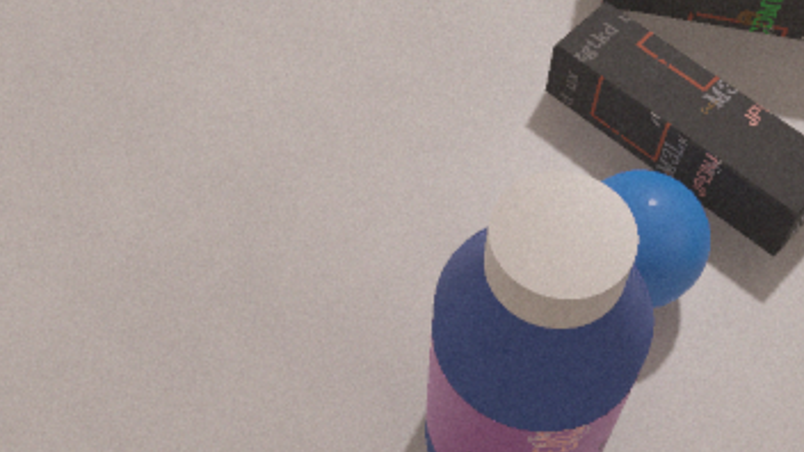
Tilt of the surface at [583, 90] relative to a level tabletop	90°
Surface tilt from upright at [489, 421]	0°
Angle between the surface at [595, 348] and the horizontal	62°
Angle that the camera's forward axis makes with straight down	31°
